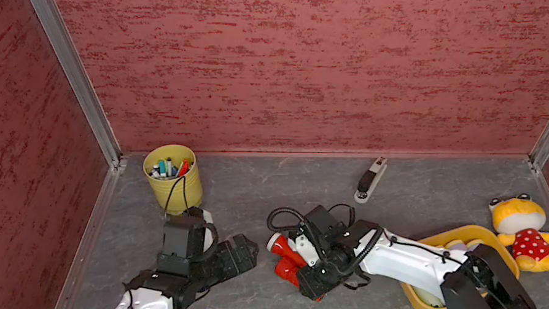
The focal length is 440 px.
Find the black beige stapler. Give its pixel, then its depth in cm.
(369, 180), 111.7 cm
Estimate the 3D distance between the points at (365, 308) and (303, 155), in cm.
48.9
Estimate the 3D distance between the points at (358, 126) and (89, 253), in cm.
74.2
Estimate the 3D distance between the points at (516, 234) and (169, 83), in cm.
89.4
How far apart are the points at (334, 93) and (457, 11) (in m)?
0.33
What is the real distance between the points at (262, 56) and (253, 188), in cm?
33.5
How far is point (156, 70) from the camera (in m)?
1.06
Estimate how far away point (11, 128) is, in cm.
84.3
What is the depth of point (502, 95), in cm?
111.2
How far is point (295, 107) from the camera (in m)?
1.14
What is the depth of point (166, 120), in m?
1.18
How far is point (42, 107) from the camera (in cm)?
94.3
